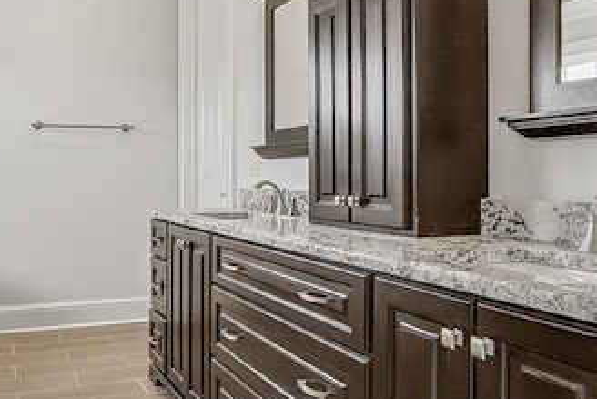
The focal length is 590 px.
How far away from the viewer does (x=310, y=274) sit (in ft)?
5.28

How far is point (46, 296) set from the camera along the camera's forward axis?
3932mm

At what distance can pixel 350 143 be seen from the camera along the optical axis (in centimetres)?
200

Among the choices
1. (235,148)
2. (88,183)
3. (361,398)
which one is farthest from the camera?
(88,183)

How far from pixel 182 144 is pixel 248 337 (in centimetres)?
257

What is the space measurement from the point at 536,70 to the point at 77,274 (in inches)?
129

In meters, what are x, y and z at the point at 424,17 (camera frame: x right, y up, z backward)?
(0.35, 0.51, -1.74)

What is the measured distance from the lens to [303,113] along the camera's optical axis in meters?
2.70

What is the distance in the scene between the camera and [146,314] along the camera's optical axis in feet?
14.0

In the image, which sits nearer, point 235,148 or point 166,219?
point 166,219

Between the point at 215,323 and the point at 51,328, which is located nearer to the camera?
the point at 215,323

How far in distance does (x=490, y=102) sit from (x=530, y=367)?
1.00 meters

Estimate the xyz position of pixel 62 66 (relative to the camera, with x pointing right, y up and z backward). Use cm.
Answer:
(-166, 94, -395)

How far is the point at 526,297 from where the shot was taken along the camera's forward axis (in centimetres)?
104

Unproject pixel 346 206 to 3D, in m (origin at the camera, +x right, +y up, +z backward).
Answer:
(0.15, -0.02, -2.01)

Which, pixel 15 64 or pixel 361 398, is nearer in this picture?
pixel 361 398

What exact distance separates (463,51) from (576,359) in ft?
3.50

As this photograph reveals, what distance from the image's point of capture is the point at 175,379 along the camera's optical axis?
8.52 ft

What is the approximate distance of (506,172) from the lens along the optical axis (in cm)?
186

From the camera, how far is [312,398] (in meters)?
1.61

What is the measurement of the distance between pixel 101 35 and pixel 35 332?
2.14m

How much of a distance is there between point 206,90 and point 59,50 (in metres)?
1.10

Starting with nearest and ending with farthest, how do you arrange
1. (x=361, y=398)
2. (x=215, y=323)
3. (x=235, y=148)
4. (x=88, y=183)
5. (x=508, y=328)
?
(x=508, y=328)
(x=361, y=398)
(x=215, y=323)
(x=235, y=148)
(x=88, y=183)
